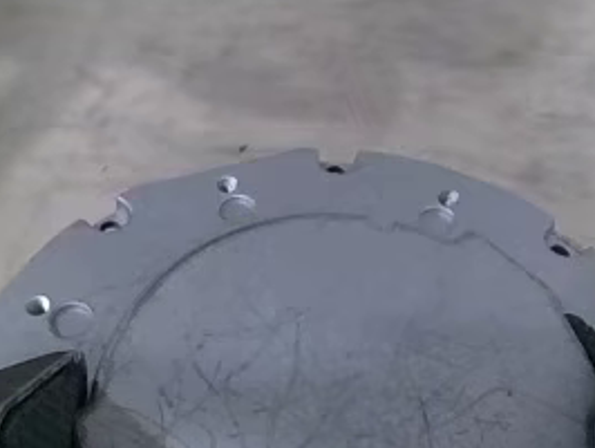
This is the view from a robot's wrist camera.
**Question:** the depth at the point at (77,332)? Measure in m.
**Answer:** Somewhere near 0.106m.

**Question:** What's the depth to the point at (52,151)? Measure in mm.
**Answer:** I'd estimate 187mm.

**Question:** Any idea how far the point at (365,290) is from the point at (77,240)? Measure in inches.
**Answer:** About 1.5in apart.

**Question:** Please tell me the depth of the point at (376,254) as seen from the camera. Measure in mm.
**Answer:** 108mm from the camera.

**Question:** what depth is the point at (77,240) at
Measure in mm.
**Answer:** It's 114mm away.

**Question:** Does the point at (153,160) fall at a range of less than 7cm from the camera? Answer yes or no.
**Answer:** No

